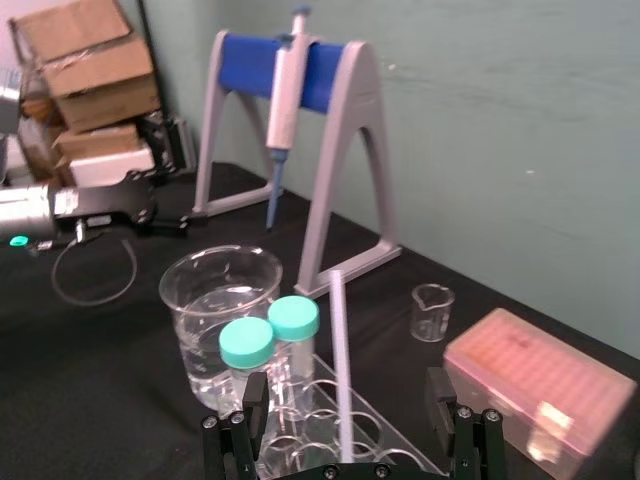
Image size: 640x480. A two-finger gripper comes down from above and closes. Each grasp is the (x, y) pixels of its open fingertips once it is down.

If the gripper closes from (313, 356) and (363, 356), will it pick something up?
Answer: Yes

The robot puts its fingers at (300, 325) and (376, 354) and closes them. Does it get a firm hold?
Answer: Yes

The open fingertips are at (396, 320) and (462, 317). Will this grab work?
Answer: Yes

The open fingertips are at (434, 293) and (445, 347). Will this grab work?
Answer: Yes

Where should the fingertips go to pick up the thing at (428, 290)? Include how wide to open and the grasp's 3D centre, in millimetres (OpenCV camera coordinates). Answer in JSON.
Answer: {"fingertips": [[400, 311], [458, 323]], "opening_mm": 61, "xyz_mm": [111, 75, 417]}

